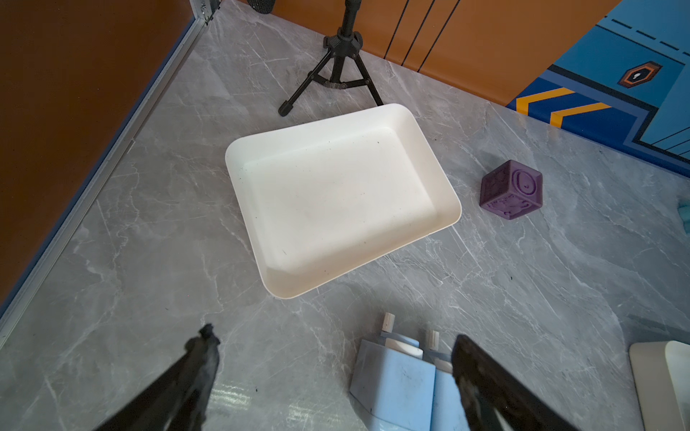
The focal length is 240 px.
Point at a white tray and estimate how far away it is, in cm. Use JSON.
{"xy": [343, 189], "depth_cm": 34.4}
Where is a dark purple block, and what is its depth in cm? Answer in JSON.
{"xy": [511, 186], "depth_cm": 34.3}
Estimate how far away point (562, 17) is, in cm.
37.8
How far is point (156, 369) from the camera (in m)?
0.24
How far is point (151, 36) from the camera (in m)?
0.38
